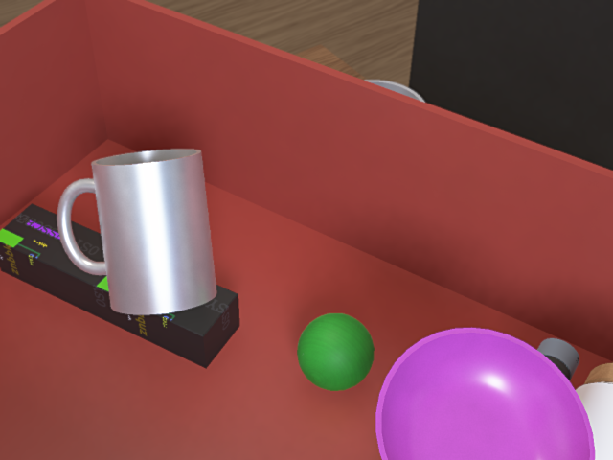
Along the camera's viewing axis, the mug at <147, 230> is 62.5 cm out.
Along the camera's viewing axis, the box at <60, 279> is 73.0 cm out.
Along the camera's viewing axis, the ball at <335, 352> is 65.5 cm out.
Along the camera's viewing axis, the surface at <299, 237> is 80.8 cm out.
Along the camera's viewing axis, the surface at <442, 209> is 71.6 cm out.
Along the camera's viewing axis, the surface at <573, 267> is 68.1 cm out.
